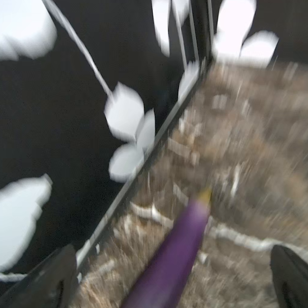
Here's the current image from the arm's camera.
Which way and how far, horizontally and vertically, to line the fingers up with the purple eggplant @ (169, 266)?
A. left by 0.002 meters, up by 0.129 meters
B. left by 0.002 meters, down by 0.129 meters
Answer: B. left by 0.002 meters, down by 0.129 meters
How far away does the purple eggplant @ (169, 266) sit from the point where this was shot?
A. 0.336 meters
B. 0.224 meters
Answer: B. 0.224 meters
